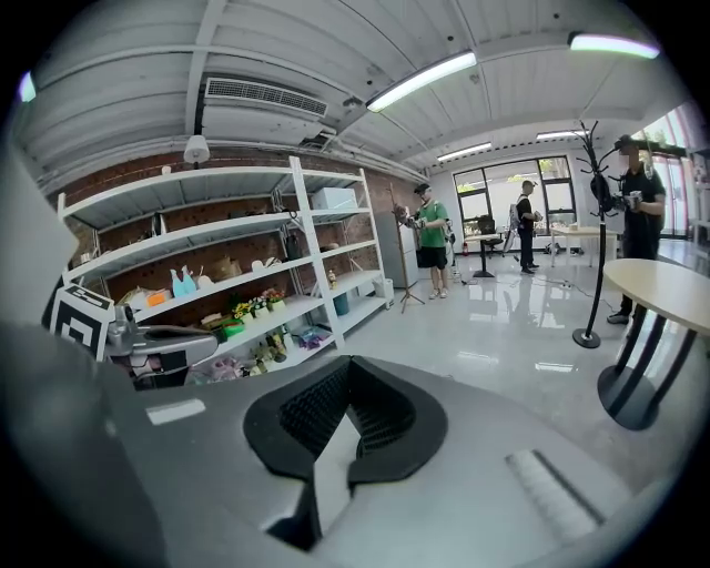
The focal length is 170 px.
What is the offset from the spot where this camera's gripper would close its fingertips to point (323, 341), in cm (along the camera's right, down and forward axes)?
(-28.4, 53.1, 145.0)

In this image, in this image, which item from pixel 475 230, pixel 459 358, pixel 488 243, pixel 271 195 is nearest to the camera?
pixel 459 358

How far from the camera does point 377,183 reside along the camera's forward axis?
3.211 metres

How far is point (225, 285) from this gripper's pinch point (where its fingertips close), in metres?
1.228

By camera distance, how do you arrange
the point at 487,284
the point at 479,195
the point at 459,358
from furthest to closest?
the point at 479,195
the point at 487,284
the point at 459,358

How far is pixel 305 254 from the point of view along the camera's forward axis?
6.545 ft

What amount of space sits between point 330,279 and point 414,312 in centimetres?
116.9

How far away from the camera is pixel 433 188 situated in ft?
14.667

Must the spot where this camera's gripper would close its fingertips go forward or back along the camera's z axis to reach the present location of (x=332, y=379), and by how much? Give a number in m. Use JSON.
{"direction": "back", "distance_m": 0.019}

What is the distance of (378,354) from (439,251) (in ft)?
5.287

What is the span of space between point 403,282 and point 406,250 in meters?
0.578

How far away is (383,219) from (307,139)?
67.17 inches

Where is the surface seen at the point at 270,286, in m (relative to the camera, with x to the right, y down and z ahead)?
(-0.938, 0.066, 1.773)

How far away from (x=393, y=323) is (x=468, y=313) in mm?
901

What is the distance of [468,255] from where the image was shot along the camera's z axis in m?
4.410

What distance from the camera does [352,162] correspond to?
8.510 feet

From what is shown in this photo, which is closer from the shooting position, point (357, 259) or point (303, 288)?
point (303, 288)

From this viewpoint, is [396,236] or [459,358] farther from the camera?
[396,236]

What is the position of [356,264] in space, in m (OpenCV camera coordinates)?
(0.048, -0.247, 2.504)

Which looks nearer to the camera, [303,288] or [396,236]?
[303,288]

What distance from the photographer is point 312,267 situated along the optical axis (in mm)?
2176

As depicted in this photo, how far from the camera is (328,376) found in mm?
85

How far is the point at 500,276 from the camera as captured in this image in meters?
2.383

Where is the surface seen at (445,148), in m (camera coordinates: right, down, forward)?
(2.080, -3.009, 2.919)

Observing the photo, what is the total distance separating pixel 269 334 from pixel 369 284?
1838 mm

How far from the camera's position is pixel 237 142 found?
4.152 ft

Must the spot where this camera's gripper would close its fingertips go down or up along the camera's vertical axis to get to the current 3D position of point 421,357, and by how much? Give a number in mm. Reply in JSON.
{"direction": "down", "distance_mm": 594}
